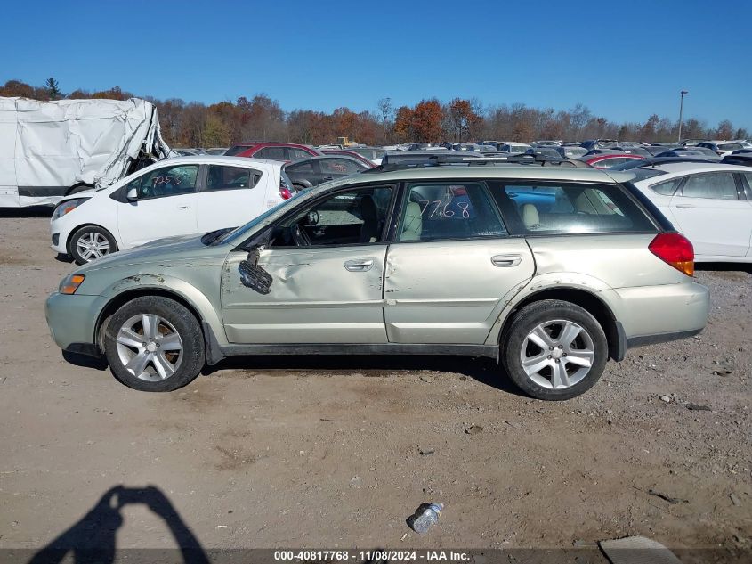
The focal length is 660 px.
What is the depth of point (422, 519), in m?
3.371
